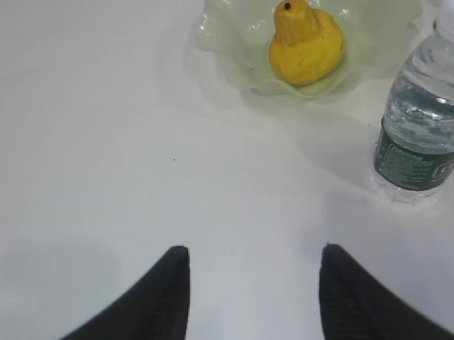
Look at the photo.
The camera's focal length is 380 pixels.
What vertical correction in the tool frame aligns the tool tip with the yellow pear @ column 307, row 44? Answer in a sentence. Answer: The up/down move of the end effector in its own frame that lines it up with the yellow pear @ column 307, row 44 is 5.7 cm up.
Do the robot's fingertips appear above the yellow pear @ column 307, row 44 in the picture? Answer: No.
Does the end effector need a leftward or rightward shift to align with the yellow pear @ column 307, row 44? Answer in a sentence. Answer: To grasp the yellow pear @ column 307, row 44, the jaws have to slide right.
